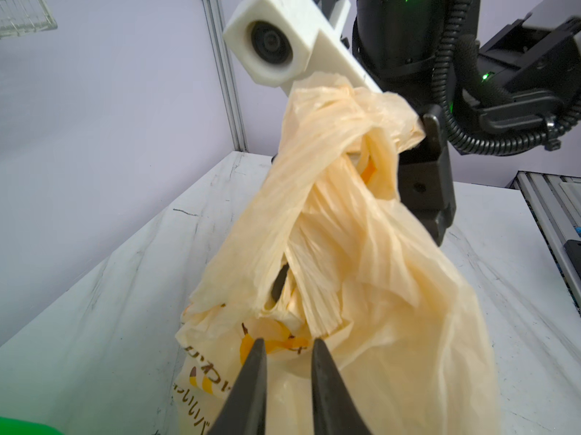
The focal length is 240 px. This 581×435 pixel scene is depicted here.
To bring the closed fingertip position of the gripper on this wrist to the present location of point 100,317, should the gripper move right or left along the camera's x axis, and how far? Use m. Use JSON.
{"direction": "left", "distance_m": 0.277}

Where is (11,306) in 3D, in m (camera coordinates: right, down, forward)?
(-0.407, 0.122, 0.358)

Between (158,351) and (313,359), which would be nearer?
(313,359)

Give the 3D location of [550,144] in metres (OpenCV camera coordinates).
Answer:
(0.162, -0.043, 0.151)

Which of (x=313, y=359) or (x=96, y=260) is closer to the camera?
(x=313, y=359)

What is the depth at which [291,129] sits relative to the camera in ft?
0.285

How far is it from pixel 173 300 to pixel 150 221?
21.7cm

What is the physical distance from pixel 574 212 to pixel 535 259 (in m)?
0.170

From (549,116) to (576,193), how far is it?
53.0cm

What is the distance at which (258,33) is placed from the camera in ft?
0.335

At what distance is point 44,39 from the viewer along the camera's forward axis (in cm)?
34.0

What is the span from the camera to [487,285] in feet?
1.158

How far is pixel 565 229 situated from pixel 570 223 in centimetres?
2.4

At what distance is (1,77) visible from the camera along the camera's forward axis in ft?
1.020

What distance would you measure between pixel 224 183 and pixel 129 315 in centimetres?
33.4

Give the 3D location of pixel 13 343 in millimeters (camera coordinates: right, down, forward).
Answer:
(-383, 164, 340)

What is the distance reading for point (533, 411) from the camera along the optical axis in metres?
0.247

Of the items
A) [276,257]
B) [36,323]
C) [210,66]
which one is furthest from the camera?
[210,66]

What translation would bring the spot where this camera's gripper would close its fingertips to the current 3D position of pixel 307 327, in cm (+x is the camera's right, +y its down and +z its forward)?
(0.7, -1.0, 0.0)

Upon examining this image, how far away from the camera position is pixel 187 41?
551 mm

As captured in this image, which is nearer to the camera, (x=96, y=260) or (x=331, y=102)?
(x=331, y=102)

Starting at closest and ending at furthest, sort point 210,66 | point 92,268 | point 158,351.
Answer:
point 158,351, point 92,268, point 210,66

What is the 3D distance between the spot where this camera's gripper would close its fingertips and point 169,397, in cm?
27.0

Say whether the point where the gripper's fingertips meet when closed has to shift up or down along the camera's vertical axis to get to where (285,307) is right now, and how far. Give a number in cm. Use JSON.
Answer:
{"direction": "up", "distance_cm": 1.8}

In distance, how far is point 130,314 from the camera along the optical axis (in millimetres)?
361

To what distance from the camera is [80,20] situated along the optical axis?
37.1cm

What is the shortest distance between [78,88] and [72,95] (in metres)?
0.015
